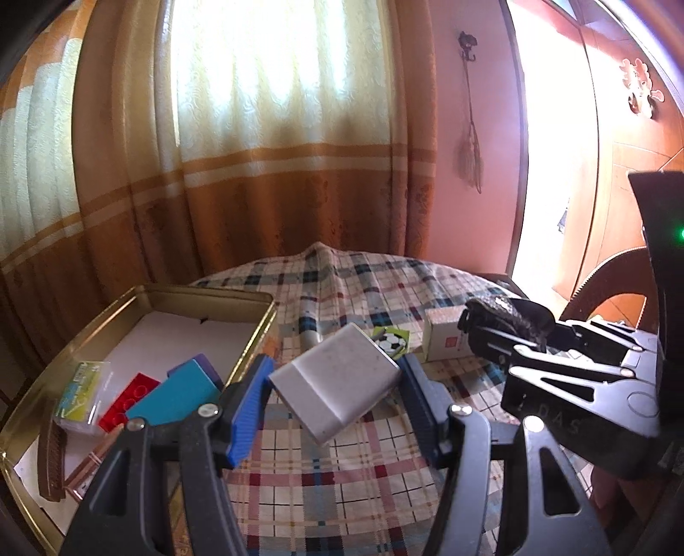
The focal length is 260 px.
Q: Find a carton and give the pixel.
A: 445,338
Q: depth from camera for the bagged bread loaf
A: I don't see any bagged bread loaf in this image.
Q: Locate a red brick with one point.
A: 126,400
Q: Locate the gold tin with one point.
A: 257,342
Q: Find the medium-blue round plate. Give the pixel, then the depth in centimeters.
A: I can't spot any medium-blue round plate.
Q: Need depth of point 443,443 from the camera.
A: About 6.6 cm from the camera.
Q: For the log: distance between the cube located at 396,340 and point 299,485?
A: I get 13.1 cm.
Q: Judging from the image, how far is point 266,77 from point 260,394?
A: About 66.3 cm apart.
